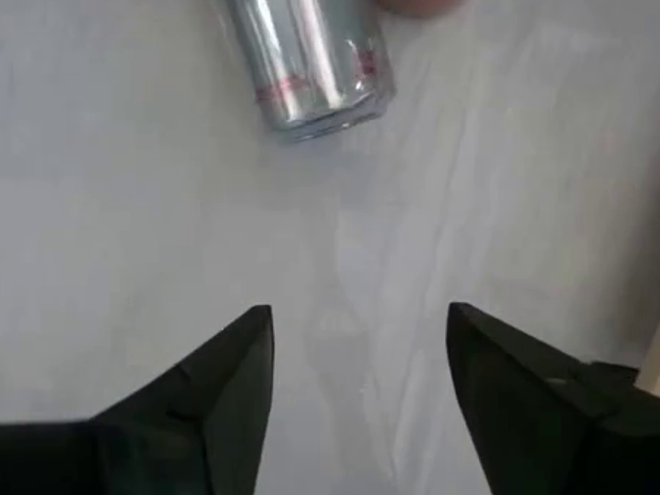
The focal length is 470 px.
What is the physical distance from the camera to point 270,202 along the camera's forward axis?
265 millimetres

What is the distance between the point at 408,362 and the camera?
29.1 cm

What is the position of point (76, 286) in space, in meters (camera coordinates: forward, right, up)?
(0.268, -0.147, -0.023)

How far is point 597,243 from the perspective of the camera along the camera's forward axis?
282 mm

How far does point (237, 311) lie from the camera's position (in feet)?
0.910

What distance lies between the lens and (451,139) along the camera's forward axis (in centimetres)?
26.4

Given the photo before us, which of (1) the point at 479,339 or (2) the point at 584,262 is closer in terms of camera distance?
(1) the point at 479,339

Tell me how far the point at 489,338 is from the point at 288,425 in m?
0.237

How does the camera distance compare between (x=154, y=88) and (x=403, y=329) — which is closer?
(x=154, y=88)

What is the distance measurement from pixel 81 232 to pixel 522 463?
0.844 ft

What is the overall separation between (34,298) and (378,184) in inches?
8.26

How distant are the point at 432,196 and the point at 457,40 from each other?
0.272 feet

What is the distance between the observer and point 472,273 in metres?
0.281

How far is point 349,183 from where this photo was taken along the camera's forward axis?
0.265 metres

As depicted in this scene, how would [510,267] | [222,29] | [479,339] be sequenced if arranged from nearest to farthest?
[479,339] → [222,29] → [510,267]

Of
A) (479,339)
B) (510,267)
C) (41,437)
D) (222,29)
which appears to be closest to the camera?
(41,437)

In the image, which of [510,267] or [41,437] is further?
[510,267]

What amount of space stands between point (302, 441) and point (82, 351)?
5.76 inches

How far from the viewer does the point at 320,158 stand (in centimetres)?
26.1

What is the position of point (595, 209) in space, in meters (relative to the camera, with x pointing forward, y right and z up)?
(0.278, 0.153, 0.022)

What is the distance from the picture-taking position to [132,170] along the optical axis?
0.842ft

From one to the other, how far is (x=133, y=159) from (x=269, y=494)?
0.225 m

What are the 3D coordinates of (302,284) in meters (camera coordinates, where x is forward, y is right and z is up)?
(0.276, -0.016, -0.021)
